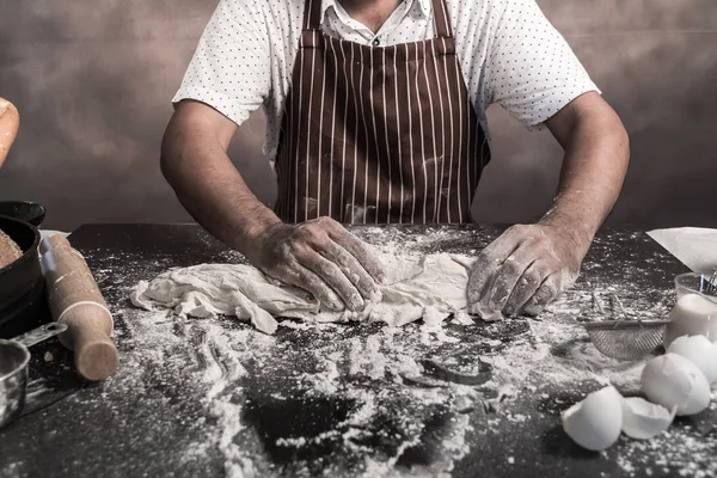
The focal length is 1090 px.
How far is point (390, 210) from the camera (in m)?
1.431
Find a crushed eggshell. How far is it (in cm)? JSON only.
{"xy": [595, 420], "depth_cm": 80.0}
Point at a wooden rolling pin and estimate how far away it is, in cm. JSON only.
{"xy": [79, 308], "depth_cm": 92.6}
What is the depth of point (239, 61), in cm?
139.2
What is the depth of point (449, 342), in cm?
98.0
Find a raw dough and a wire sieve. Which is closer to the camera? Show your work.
Raw dough: pixel (274, 299), depth ≈ 104.0 cm
Wire sieve: pixel (626, 337), depth ≈ 94.0 cm
Depths: 94.0 < 104.0
Answer: wire sieve
